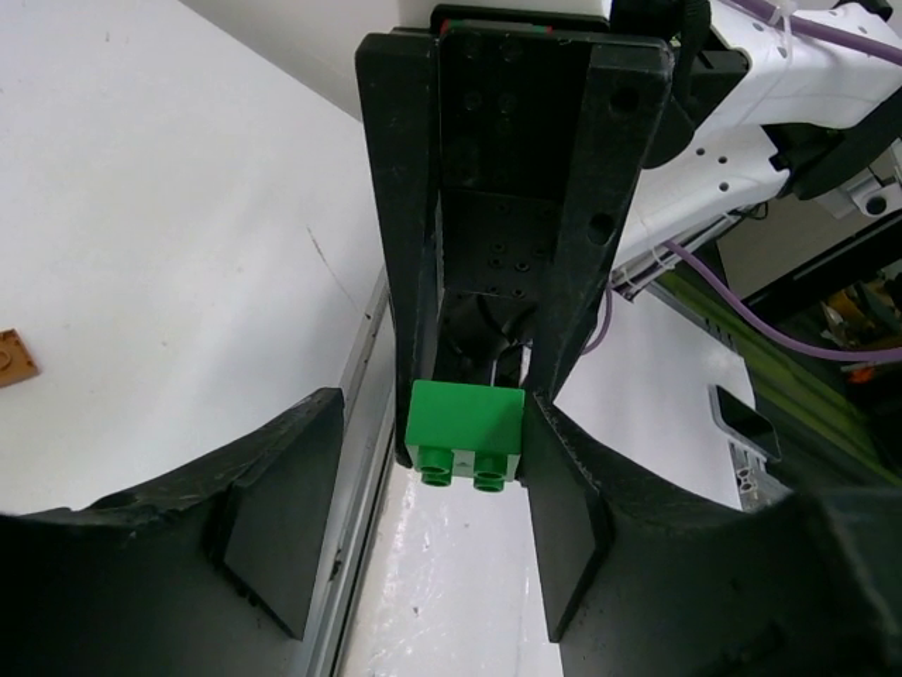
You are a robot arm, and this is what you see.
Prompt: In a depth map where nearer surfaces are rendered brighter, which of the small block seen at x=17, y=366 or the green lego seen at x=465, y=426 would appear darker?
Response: the small block

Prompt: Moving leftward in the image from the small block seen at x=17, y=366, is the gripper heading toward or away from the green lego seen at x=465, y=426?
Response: away from

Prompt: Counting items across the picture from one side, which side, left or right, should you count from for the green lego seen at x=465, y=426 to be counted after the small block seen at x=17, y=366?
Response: left

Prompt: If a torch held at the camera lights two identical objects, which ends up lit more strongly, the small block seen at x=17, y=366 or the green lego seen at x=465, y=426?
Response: the green lego

